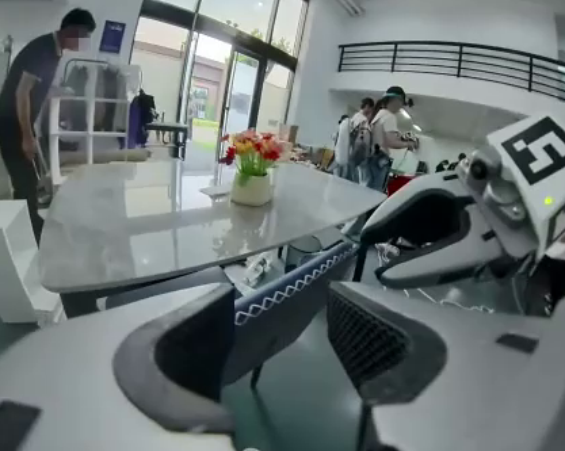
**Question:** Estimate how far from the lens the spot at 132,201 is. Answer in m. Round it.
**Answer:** 0.42 meters

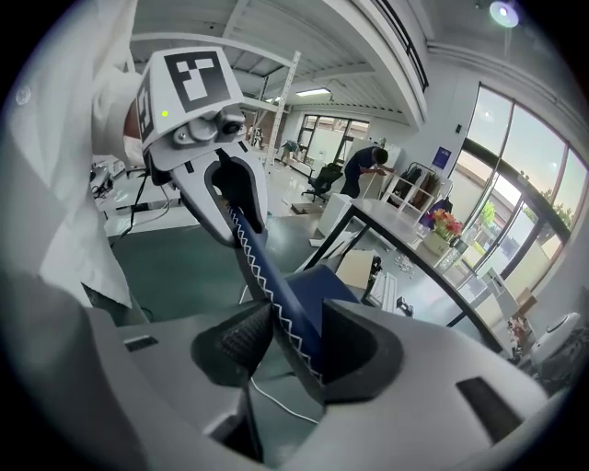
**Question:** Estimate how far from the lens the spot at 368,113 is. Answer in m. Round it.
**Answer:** 3.12 meters

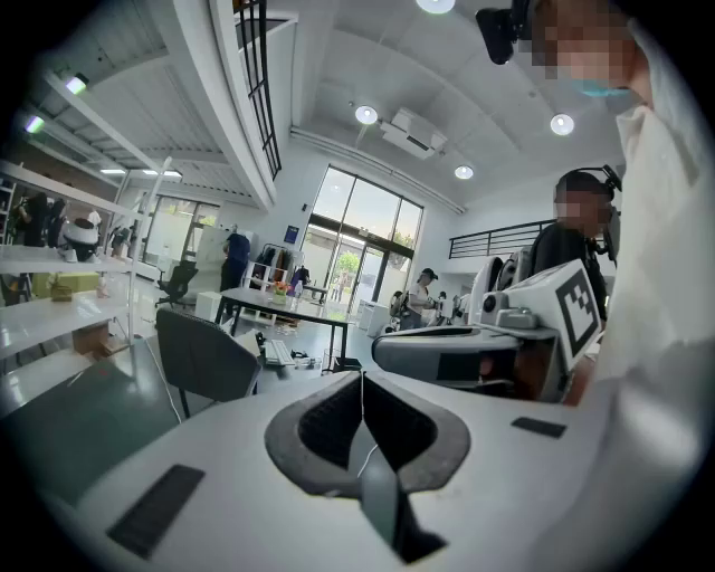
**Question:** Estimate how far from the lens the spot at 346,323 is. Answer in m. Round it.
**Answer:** 1.41 meters

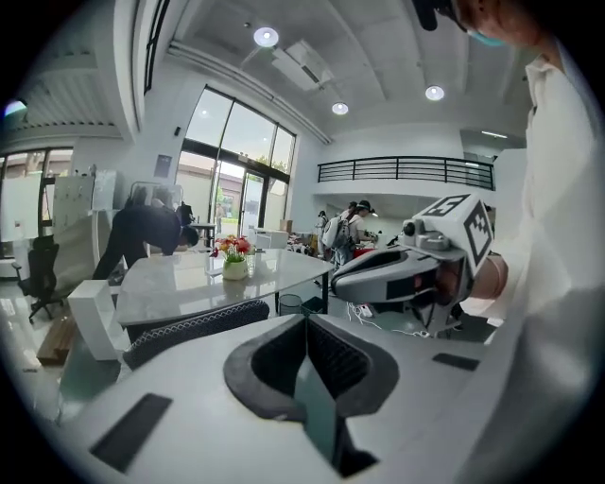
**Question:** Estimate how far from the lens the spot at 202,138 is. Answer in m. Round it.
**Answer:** 2.68 meters

